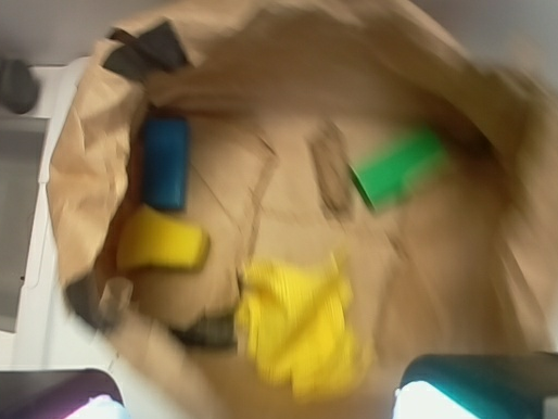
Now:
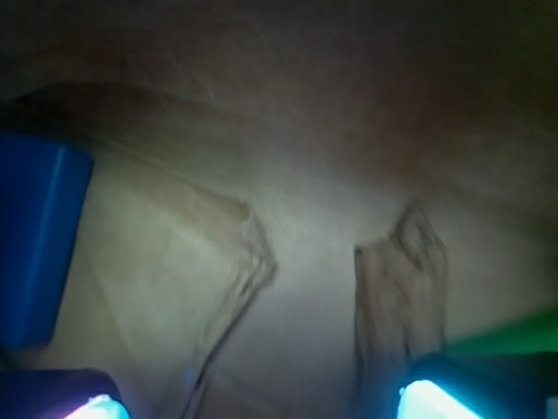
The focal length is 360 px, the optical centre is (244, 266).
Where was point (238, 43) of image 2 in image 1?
[247, 66]
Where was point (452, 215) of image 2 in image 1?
[345, 117]
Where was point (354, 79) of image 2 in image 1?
[292, 71]
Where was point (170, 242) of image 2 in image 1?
[230, 153]
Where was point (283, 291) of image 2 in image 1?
[282, 164]
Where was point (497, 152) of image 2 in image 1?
[352, 86]
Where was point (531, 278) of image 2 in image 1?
[385, 136]
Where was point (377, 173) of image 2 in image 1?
[311, 106]
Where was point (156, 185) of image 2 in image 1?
[219, 131]
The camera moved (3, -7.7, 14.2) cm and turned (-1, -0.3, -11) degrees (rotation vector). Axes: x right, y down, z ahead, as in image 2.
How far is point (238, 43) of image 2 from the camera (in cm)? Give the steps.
Match in image 1: (247, 66)
Lens distortion: too large to triangulate
Estimated depth ≈ 8.5 cm
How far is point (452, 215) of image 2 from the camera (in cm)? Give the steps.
Match in image 1: (345, 117)
Lens distortion: small
Corrected for the turn = (345, 117) rotated by (1, 0.3, 11) degrees = (375, 132)
Disparity in y = 132 − 215 = -83 px
Pixels from centre = 132 − 266 = -134 px
Depth = (focal length × move down − pixels from centre × move ahead) ÷ disparity = (360 × (-7.7) − (-134) × 14.2) ÷ (-83) = (-2772 − (-1902.8)) ÷ (-83) = -869.2 ÷ (-83) = 10.5 cm
